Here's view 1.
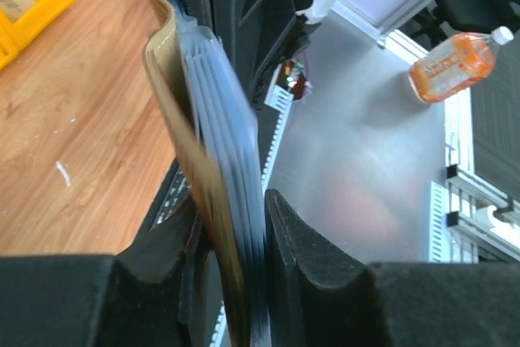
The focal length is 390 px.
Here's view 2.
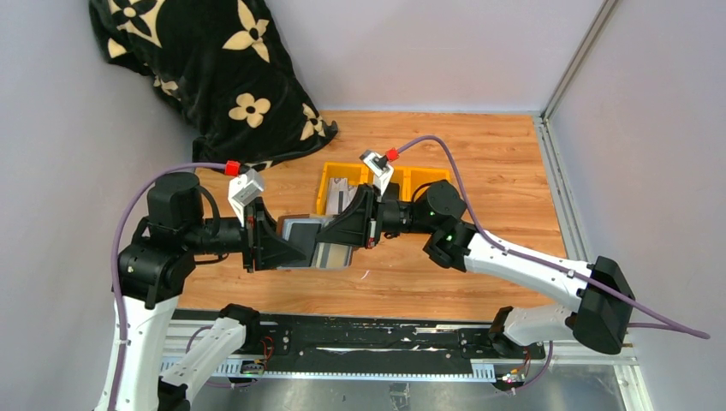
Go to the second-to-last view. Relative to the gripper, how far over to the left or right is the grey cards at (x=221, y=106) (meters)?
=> 0.004 left
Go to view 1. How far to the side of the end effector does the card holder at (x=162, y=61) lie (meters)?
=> 0.020 left
